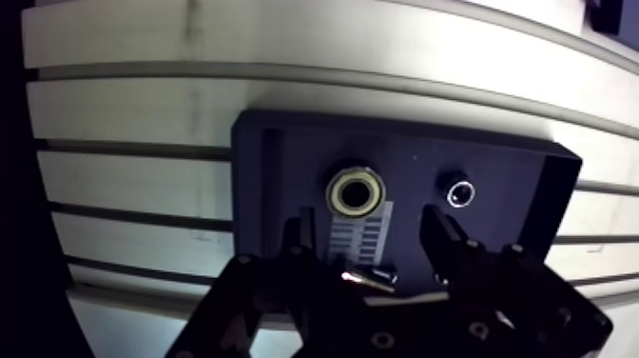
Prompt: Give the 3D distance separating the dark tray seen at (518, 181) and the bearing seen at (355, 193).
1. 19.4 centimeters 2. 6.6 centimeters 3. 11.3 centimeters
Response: 3.

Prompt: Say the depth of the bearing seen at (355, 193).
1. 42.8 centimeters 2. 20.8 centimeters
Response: 2.

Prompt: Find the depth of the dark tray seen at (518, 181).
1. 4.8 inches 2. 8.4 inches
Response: 2.

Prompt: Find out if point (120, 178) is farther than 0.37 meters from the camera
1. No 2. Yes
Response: 1.

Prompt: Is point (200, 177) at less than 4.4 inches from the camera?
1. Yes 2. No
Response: 2.

